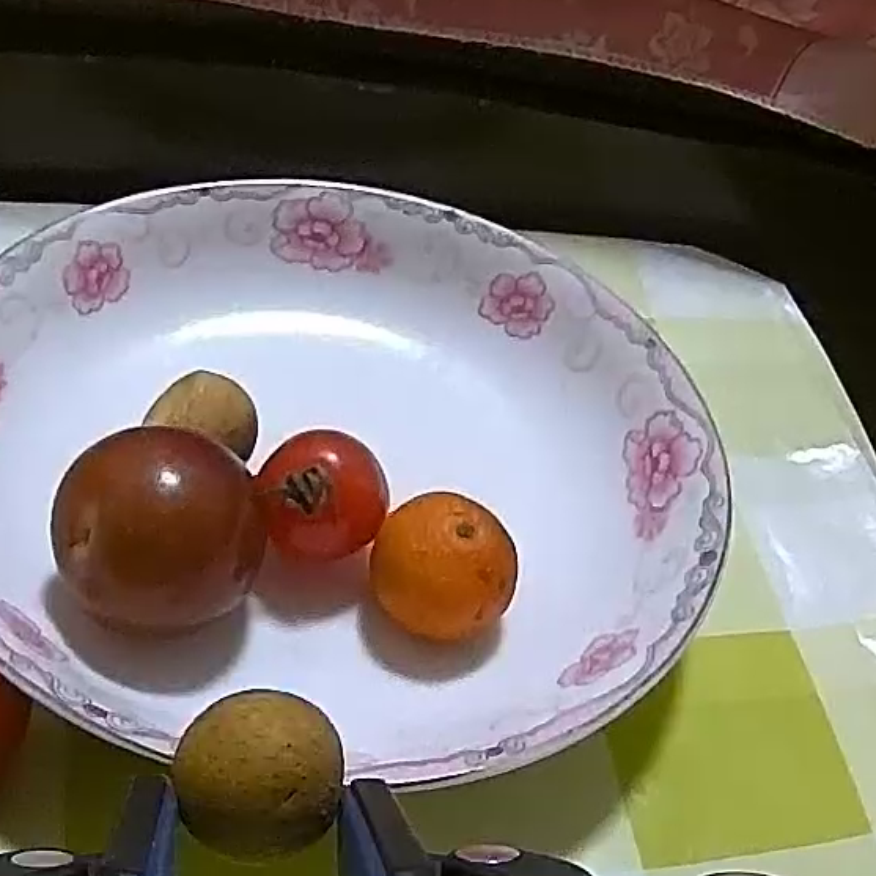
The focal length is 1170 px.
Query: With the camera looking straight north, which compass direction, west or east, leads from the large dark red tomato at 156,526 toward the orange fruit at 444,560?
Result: east
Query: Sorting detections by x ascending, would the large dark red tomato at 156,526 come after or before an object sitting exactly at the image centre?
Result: before
